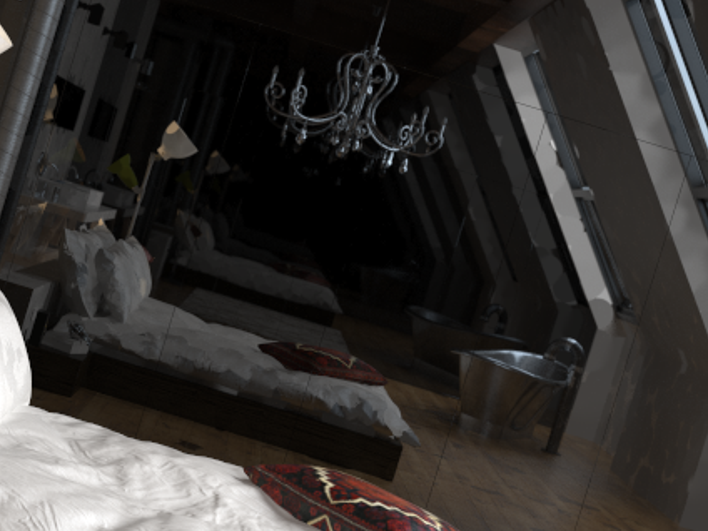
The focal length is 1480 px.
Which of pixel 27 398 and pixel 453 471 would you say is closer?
pixel 27 398

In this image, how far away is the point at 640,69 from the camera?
21.6 feet

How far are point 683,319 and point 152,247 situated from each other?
7.77 ft

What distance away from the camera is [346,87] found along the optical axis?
651 centimetres

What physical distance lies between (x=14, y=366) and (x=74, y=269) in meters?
2.02

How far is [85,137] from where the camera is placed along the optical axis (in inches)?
254

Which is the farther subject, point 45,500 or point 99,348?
point 99,348

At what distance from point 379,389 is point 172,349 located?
93cm

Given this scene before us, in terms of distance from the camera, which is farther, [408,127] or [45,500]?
[408,127]

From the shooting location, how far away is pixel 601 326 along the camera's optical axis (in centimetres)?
662

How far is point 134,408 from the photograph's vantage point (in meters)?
6.53

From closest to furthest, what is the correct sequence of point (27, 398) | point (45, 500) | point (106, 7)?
point (45, 500) → point (27, 398) → point (106, 7)

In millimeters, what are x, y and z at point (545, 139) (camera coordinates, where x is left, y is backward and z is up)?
(-840, -6571, 557)

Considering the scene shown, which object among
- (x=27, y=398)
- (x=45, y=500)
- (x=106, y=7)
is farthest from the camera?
(x=106, y=7)

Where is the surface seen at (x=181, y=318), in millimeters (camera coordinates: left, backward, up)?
(765, -6521, -232)

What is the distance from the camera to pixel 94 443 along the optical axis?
4.56 metres

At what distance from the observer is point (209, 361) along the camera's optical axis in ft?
21.5

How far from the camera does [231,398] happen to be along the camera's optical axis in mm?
6553

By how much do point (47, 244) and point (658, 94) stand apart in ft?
9.11

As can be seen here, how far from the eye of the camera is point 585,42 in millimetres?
6561

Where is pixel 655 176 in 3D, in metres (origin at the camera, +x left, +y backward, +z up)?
(-1.33, -6.61, 0.40)

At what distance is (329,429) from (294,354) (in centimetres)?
37

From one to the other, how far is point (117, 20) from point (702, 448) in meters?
3.20
